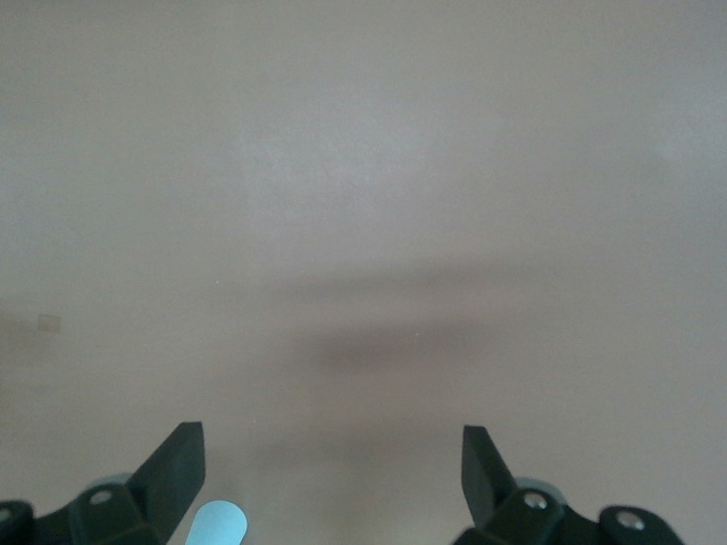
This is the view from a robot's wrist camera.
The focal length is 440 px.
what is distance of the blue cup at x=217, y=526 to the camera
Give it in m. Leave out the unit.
0.577
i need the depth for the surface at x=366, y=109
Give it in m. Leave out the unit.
0.547
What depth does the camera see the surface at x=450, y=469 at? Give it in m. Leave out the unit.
0.619
